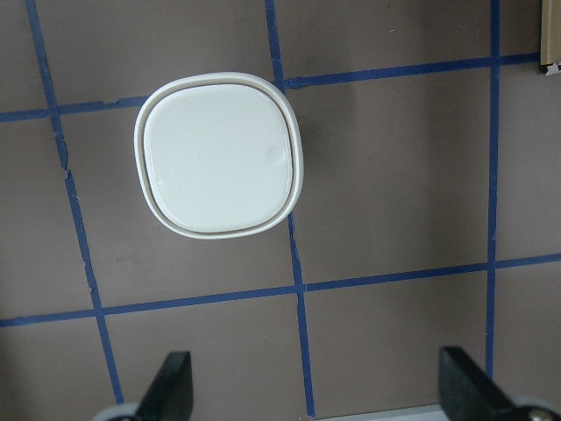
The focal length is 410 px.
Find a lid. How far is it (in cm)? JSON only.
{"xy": [219, 149], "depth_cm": 31.9}
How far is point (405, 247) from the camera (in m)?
0.492
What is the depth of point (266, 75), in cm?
43.9
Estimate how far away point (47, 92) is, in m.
0.431
